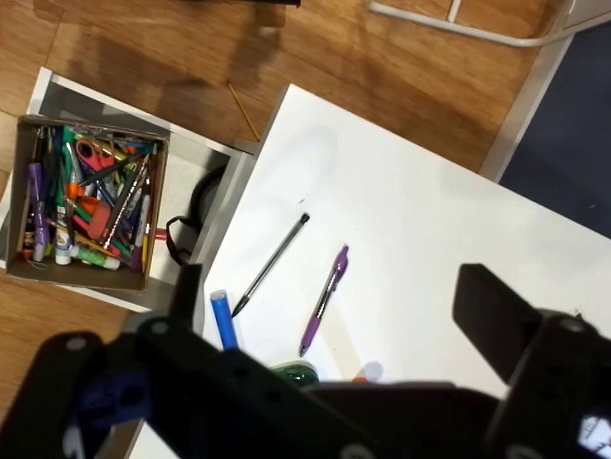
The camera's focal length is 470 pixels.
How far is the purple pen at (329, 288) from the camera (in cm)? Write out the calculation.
Actual size ≈ 14.2 cm
Endpoints: (301, 356), (348, 246)
Apparent size = √((348 - 301)² + (356 - 246)²) = 120 px
Distance from the camera = focal length · actual size / apparent size = 470 · 14.2 / 120 = 55.6 cm
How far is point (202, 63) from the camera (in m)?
1.186
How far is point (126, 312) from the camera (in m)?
1.308
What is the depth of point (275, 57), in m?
1.207
